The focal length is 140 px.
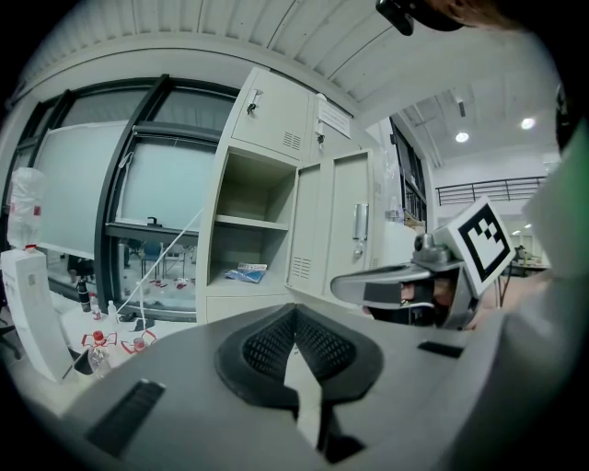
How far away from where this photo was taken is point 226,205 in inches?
28.63

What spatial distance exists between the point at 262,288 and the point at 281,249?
0.627 ft

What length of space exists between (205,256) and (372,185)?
0.47 m

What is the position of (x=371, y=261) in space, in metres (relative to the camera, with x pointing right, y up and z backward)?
(0.185, -0.063, -0.309)

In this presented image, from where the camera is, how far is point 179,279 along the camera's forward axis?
1.12m

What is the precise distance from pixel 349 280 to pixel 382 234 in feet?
2.33

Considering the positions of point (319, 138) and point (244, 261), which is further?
point (244, 261)

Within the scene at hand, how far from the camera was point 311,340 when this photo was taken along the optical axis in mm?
82

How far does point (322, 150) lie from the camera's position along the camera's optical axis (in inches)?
20.95

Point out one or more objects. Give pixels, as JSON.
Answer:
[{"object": "blue packet", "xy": [245, 272]}]

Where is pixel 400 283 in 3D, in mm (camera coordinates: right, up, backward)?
(95, -43, -103)

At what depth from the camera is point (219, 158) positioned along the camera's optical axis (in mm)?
347

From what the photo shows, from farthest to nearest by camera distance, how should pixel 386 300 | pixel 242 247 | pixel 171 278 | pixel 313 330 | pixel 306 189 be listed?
pixel 171 278 > pixel 242 247 > pixel 306 189 > pixel 386 300 > pixel 313 330

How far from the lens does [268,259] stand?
0.69 m

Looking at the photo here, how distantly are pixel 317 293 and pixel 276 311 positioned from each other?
12.16 inches

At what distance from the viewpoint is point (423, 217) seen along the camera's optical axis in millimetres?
3542

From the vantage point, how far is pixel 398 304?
102mm

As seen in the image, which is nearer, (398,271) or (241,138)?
(398,271)
